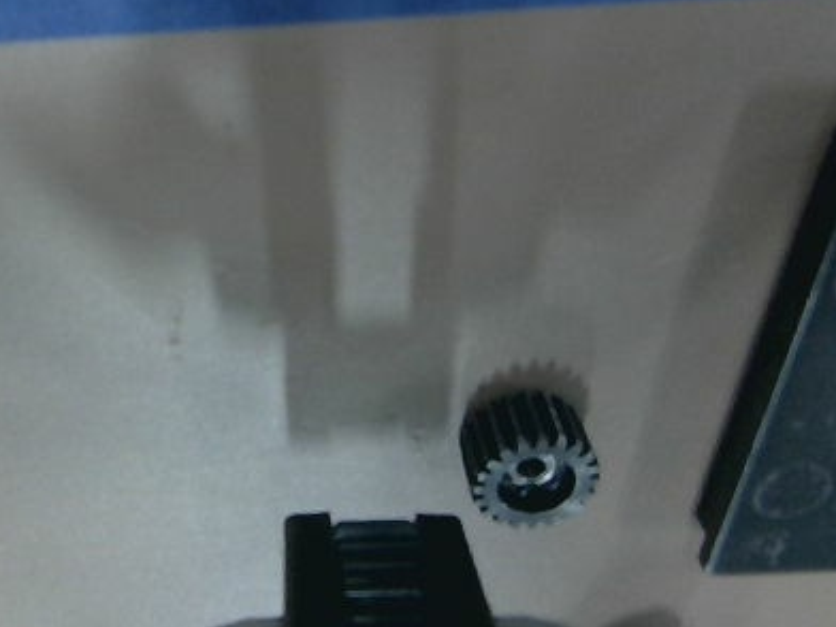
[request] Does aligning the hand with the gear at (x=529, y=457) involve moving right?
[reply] Yes
